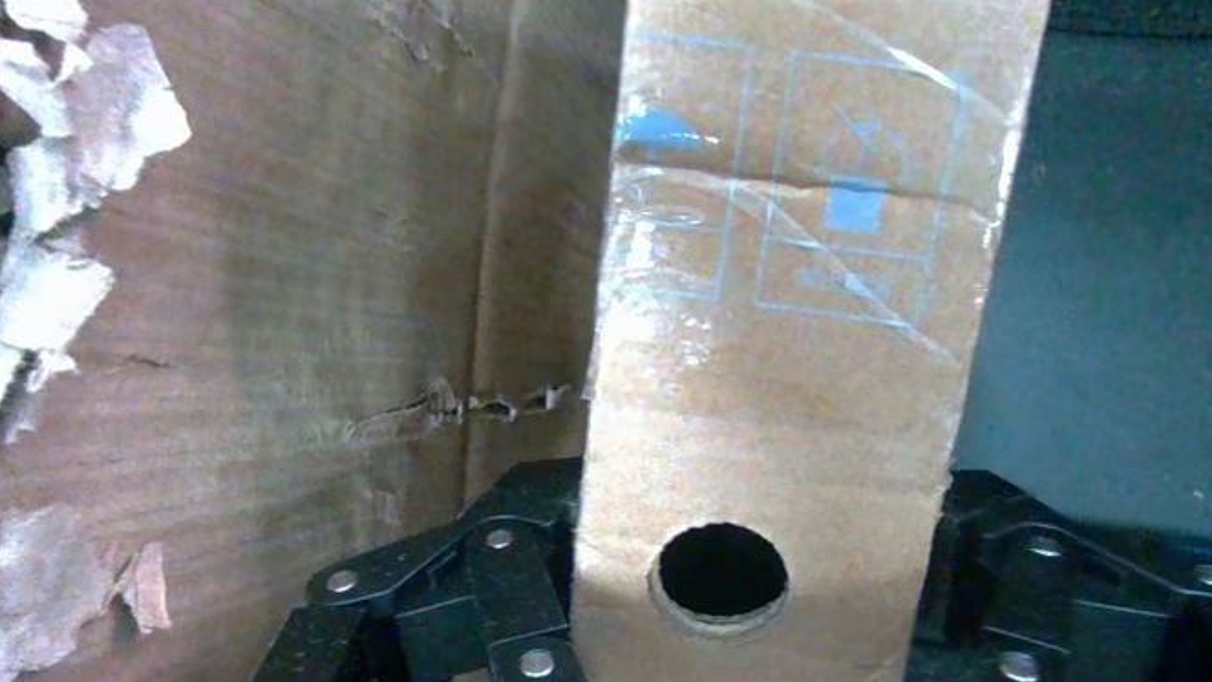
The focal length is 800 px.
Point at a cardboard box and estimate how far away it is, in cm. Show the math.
Pixel: (825, 90)
Edge pixels: (596, 354), (961, 392)
Apparent size = sqrt((961 - 596)^2 + (392 - 354)^2) = 367 px
Physical size: about 5.2 cm
Distance from the camera = focal length * physical size / apparent size = 800 * 5.2 / 367 = 11.3 cm
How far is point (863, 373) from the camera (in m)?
0.113
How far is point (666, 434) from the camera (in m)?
0.117
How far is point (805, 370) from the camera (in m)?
0.113
